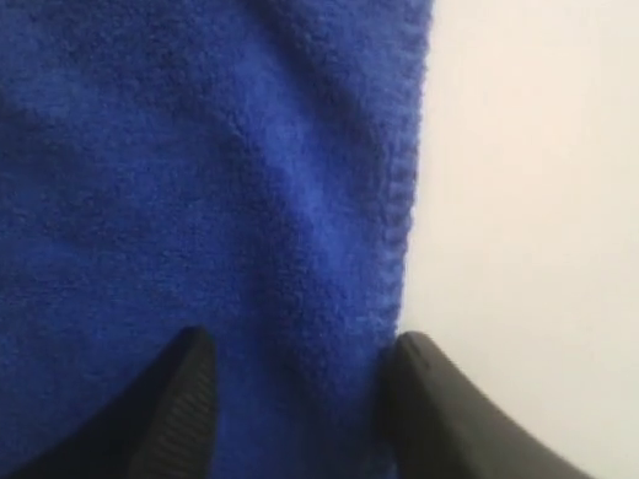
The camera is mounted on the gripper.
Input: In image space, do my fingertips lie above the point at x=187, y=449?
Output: yes
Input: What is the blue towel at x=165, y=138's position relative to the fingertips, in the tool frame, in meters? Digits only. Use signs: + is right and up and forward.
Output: [-0.026, +0.045, +0.015]
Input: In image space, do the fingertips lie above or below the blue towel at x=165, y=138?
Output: below
